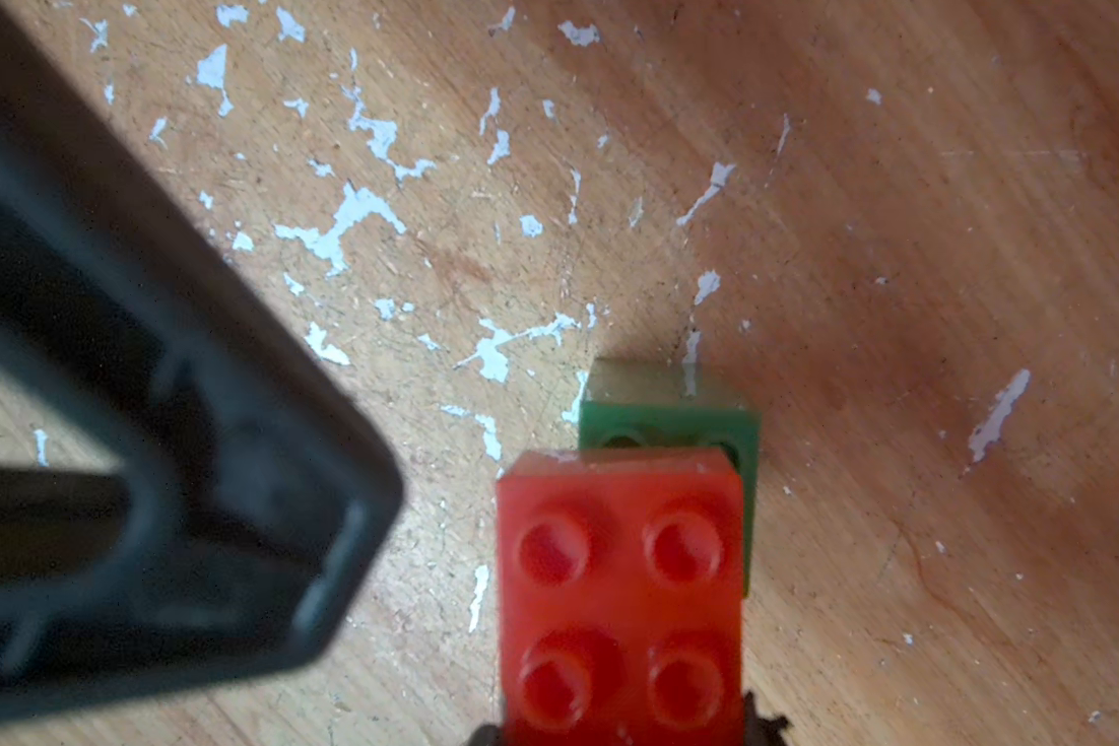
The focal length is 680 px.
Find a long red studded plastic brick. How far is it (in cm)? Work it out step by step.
Position in the image: (615, 523)
Edge pixels: (505, 719), (741, 719)
Size in pixels = 741 - 505 = 236 px
True size ≈ 2.9 cm
Distance from the camera = focal length * true size / size in pixels = 680 * 2.9 / 236 = 8.4 cm
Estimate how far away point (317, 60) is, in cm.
18.3
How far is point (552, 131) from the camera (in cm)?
18.5
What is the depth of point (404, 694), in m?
0.199
